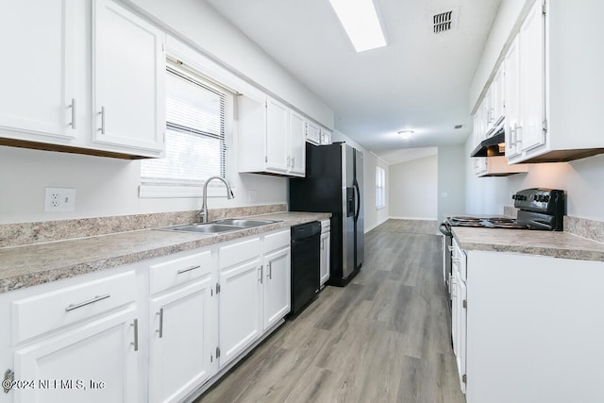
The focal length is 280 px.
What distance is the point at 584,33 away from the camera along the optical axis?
1.18 metres

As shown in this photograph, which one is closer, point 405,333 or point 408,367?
point 408,367

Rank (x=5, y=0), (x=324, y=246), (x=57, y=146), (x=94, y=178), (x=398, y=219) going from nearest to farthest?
(x=5, y=0) < (x=57, y=146) < (x=94, y=178) < (x=324, y=246) < (x=398, y=219)

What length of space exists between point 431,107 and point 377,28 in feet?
8.40

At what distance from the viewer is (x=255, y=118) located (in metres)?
2.81

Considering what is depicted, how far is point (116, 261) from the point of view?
1.10 m

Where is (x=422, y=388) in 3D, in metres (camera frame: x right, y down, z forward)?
(0.72, 1.12, 1.66)

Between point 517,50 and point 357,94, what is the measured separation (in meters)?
2.37

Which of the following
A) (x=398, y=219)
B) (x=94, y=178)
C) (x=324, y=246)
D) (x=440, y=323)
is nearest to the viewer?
(x=94, y=178)

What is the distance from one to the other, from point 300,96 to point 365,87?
0.88 meters

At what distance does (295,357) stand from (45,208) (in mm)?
1743

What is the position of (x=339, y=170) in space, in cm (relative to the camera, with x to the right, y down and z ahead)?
(46, -38, 339)

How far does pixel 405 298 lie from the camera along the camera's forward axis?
305 centimetres

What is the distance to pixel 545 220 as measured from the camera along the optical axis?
1.84 m

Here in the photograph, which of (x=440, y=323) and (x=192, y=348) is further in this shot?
(x=440, y=323)

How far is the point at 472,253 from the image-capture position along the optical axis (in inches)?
56.1

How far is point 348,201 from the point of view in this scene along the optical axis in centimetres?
353

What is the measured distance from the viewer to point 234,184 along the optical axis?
110 inches

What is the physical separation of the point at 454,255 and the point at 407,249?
12.2 ft

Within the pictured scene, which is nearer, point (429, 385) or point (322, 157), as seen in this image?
point (429, 385)

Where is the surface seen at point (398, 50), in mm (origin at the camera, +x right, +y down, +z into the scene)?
(957, -1494, 2721)

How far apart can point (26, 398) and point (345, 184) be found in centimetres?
304

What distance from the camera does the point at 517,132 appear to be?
5.45 feet
